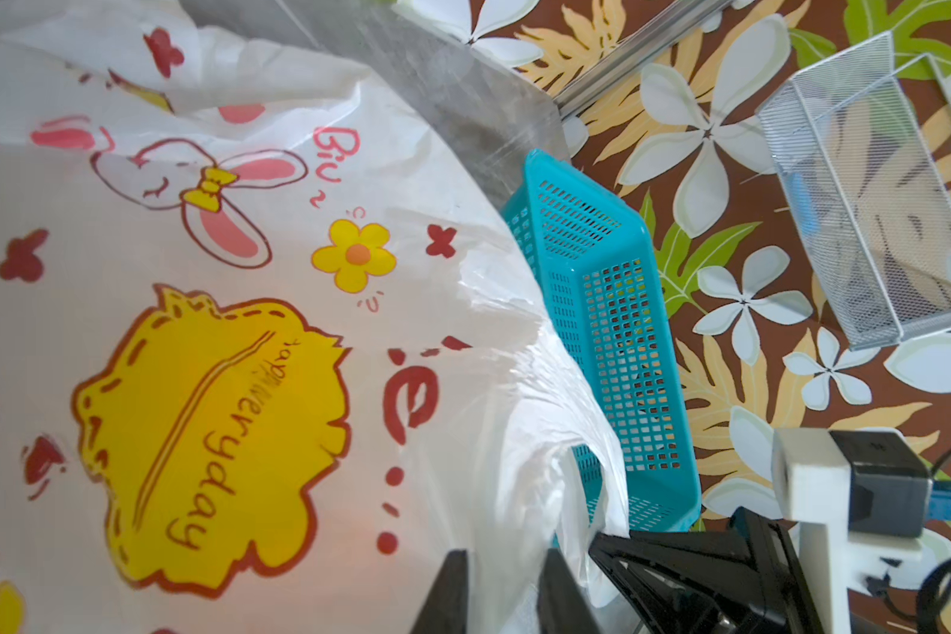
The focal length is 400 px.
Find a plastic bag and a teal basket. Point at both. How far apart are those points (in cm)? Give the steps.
Plastic bag: pixel (183, 242), depth ≈ 16.3 cm
Teal basket: pixel (583, 237), depth ≈ 50.5 cm
Difference across the image ≈ 24.7 cm
Depth difference = 50.5 − 16.3 = 34.2 cm
Distance = √(difference across the image² + depth difference²) = √(24.7² + 34.2²) = 42.2 cm
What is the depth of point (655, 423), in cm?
49.9
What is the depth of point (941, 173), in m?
0.434
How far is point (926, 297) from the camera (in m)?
0.450
